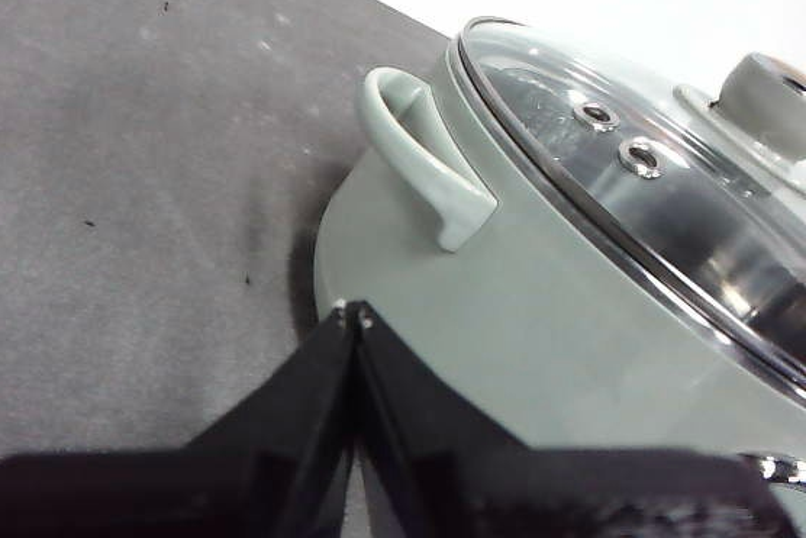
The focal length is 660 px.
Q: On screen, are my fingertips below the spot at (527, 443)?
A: No
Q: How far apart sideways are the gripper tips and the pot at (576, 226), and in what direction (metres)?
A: Right by 0.065 metres
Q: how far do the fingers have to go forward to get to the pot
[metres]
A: Around 0.061 metres
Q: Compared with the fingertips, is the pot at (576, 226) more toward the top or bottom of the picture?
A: Top
